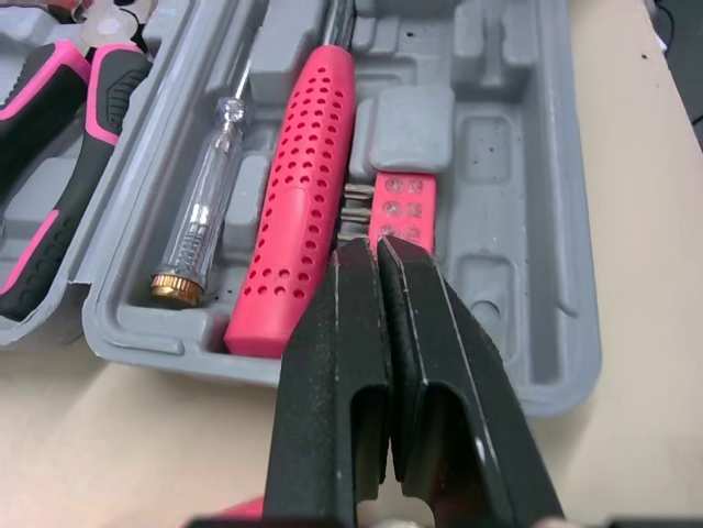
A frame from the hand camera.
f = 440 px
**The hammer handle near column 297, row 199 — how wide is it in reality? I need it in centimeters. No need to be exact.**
2 cm or so.

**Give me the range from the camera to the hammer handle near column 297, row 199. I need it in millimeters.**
Approximately 115 mm.

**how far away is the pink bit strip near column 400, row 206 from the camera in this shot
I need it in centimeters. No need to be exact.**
11 cm.

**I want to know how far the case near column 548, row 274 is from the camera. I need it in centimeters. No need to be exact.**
Roughly 10 cm.

